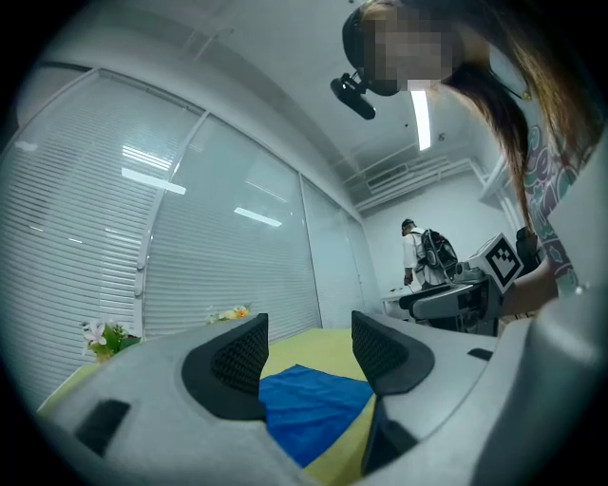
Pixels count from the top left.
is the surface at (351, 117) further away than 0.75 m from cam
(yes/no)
Yes
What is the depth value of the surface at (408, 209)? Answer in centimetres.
Around 270.4 cm.
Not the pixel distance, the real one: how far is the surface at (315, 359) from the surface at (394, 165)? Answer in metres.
Roughly 3.500 m in a straight line.
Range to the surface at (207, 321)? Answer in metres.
Around 0.469 m.
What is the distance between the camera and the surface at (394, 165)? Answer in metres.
2.562 m or so.
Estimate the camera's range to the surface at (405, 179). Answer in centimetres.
Its depth is about 237.2 cm.
